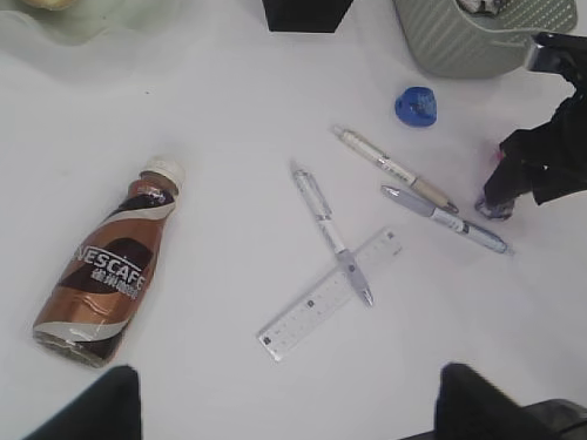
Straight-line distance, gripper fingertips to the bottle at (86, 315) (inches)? The fingertips are 11.5 in from the bottle at (86, 315).
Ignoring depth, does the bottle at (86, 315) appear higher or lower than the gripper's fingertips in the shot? In the shot, the bottle at (86, 315) appears higher than the gripper's fingertips.
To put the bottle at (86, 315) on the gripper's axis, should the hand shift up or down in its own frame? To aim directly at the bottle at (86, 315), the end effector must shift, in its own frame, down.
